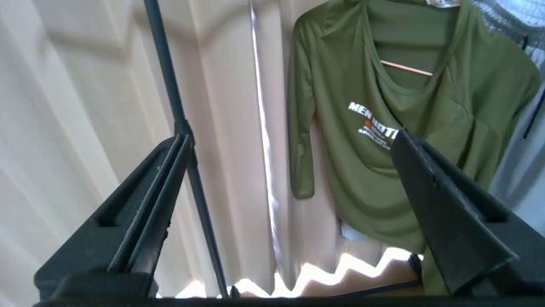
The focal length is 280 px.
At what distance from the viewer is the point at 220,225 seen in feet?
3.175

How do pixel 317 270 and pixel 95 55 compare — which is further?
pixel 317 270

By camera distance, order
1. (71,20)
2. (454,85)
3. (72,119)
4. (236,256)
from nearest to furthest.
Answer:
(454,85) → (71,20) → (72,119) → (236,256)

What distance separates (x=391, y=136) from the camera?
56.2cm

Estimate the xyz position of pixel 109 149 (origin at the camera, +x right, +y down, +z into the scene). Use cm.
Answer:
(-39.8, -1.0, 69.7)

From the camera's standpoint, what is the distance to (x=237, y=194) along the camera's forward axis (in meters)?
0.894

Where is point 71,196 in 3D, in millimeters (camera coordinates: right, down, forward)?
(-573, 125, 808)

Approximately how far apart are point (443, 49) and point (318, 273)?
97.7cm

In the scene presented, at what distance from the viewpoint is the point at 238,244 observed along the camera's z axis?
3.445 feet

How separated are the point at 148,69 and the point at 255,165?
1.196 feet

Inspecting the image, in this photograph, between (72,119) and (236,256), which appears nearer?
(72,119)

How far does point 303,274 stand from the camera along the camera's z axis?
118.0 centimetres

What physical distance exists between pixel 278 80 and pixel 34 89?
0.556m

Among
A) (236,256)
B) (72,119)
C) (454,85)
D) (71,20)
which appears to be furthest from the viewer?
(236,256)

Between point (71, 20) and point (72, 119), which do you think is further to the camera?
point (72, 119)

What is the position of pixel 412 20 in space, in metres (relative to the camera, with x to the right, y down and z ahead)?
(0.249, -0.230, 0.478)

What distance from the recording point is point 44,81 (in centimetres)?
61.3

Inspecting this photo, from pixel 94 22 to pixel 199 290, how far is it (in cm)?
100.6

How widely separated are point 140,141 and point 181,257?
520 mm

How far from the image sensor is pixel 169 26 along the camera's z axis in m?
0.591

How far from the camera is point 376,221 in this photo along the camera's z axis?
0.710 meters

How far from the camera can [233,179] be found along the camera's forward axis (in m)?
0.857

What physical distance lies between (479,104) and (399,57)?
0.155 metres
